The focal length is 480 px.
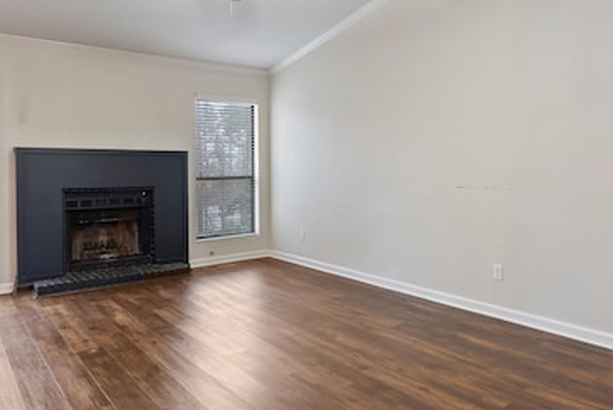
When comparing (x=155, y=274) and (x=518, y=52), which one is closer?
(x=518, y=52)

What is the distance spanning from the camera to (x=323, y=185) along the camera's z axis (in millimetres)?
5699

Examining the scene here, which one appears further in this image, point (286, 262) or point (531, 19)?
point (286, 262)

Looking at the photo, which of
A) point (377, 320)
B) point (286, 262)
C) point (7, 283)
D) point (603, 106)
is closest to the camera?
point (603, 106)

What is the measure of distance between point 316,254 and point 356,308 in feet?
5.27

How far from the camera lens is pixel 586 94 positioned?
347 centimetres

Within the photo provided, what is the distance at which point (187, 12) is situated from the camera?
4475 millimetres

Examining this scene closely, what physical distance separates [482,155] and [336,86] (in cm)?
198

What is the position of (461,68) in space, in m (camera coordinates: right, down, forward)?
(1.34, -1.20, 4.19)

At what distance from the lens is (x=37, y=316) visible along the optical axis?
13.3ft

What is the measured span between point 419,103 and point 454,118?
0.42 meters

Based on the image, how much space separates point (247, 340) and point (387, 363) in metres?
1.01

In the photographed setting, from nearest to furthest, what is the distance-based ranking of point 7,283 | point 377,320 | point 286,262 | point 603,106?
point 603,106
point 377,320
point 7,283
point 286,262

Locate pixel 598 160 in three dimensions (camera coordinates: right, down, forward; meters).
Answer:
(2.03, -0.32, 3.44)

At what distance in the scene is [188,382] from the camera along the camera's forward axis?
113 inches

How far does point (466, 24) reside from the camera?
4111 mm

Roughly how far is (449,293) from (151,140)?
144 inches

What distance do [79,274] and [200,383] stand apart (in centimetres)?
287

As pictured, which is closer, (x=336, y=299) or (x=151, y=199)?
(x=336, y=299)

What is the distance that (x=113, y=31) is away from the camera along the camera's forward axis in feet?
15.4

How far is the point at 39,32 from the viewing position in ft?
15.0

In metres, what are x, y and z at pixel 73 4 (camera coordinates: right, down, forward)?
(-2.06, -1.77, 4.07)
